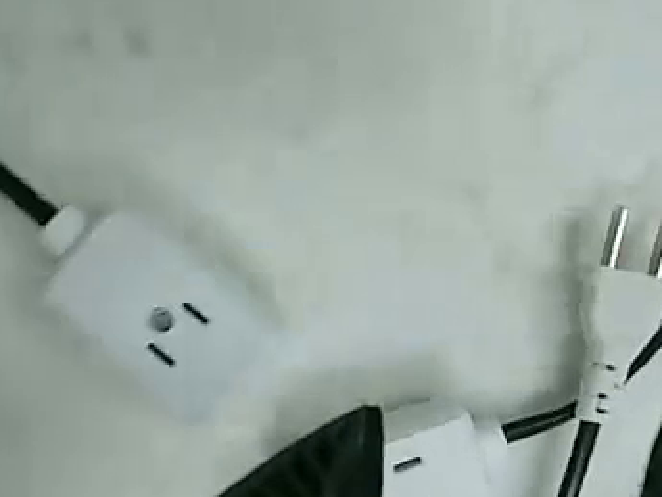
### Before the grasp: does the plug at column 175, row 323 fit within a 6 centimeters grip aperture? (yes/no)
Yes

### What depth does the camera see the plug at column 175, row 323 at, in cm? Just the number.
21.0

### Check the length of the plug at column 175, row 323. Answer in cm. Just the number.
5.0

